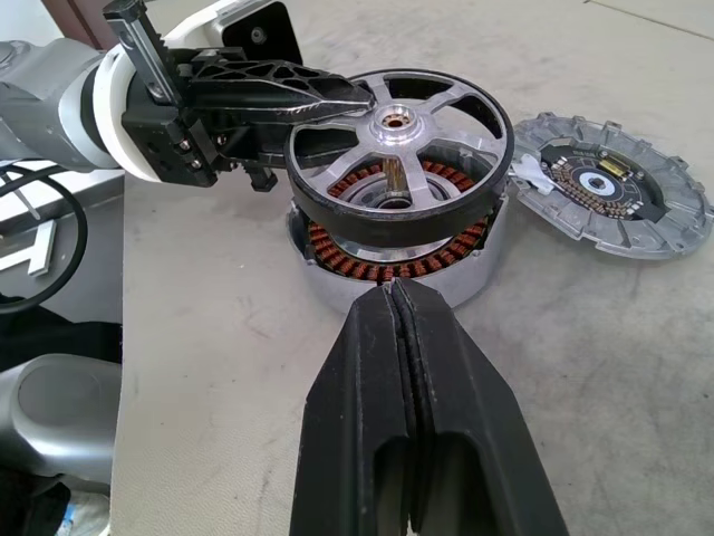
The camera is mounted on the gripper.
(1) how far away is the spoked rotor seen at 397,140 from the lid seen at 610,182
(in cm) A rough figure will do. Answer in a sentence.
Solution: The spoked rotor seen at 397,140 lies at a distance from the lid seen at 610,182 of about 11 centimetres.
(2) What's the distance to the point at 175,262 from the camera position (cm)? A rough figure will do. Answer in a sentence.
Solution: From the lens, the point at 175,262 is about 23 centimetres away.
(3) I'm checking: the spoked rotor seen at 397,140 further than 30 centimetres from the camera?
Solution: no
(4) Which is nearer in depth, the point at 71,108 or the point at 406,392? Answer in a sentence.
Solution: Comparing the point at 71,108 with the point at 406,392, the nearer to the camera is the point at 406,392.
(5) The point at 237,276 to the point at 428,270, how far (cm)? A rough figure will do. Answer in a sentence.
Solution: The direct distance between the point at 237,276 and the point at 428,270 works out to 10 centimetres.
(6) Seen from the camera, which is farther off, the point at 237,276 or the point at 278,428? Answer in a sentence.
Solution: Between the point at 237,276 and the point at 278,428, the more distant from the lens is the point at 237,276.
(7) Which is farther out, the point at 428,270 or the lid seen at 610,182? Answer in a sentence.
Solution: Of the point at 428,270 and the lid seen at 610,182, the more remote from the camera is the lid seen at 610,182.
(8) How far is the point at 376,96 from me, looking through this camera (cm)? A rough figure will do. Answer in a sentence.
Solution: The distance between the camera and the point at 376,96 comes out to 16 centimetres.
